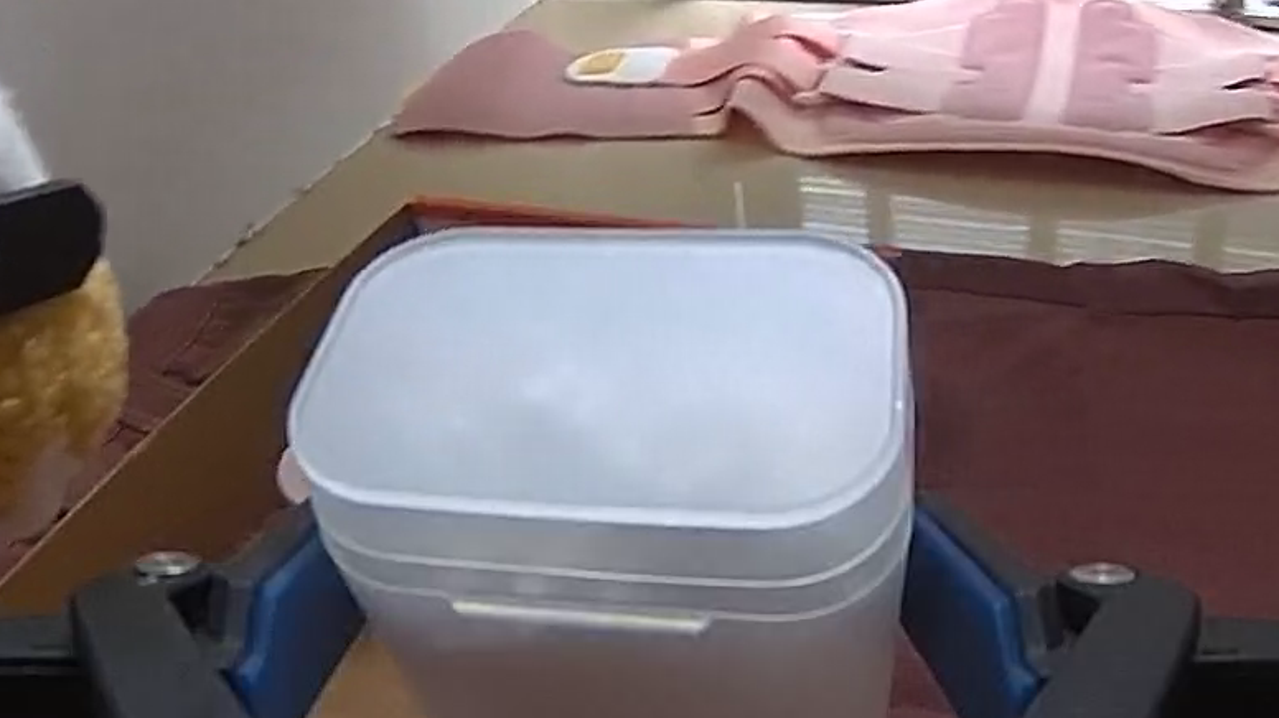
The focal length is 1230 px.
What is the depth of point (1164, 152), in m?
0.615
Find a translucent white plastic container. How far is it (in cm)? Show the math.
Location: (605, 470)
Edges: (324, 534), (907, 539)
Size in the image = sqrt((907 - 324)^2 + (539 - 534)^2) = 583 px
Actual size: about 5.2 cm
Distance = focal length * actual size / size in the image = 1230 * 5.2 / 583 = 11.0 cm
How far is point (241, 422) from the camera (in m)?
0.453
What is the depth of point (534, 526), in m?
0.102
